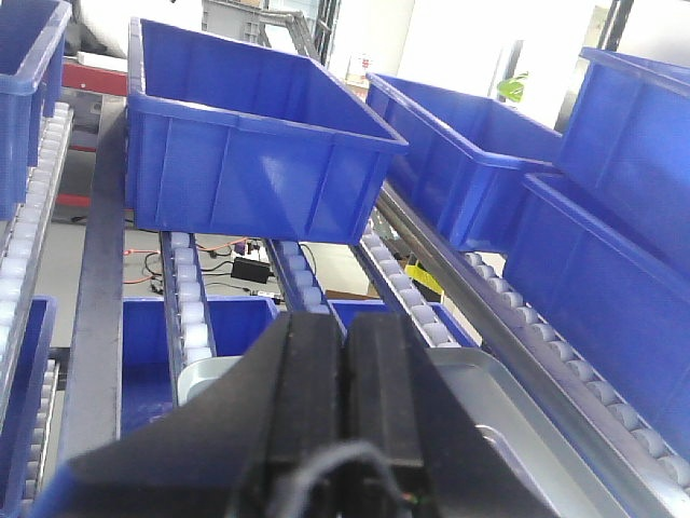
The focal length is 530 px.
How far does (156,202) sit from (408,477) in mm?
635

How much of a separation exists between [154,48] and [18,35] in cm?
22.9

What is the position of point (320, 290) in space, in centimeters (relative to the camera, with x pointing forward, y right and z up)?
(70.9, -1.6, -7.6)

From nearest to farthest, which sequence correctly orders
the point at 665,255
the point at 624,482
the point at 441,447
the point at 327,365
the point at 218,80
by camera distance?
the point at 441,447 < the point at 327,365 < the point at 624,482 < the point at 665,255 < the point at 218,80

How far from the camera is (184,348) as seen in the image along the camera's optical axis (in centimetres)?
51.5

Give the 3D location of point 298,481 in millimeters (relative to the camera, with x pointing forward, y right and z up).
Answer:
(70, -5, -33)

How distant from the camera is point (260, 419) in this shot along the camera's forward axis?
0.244 feet

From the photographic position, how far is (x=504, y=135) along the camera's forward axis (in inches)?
44.38

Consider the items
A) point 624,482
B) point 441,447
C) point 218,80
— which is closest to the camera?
point 441,447

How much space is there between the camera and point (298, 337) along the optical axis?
103 mm

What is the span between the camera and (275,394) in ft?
0.27

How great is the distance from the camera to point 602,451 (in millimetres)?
541

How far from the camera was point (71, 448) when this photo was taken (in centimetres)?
36.1

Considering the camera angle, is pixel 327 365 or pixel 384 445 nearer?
pixel 384 445

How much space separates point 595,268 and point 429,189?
322mm

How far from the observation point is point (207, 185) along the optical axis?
657mm

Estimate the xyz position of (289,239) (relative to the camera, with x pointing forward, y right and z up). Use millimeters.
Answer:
(751, -61, -7)

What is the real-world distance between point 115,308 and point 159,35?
70.4 cm

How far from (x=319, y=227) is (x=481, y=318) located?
25.8 centimetres

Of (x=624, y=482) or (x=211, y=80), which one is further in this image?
(x=211, y=80)

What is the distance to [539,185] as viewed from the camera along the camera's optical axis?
751 mm

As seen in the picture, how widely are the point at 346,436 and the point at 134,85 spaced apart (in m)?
0.65

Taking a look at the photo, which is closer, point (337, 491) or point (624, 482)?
point (337, 491)
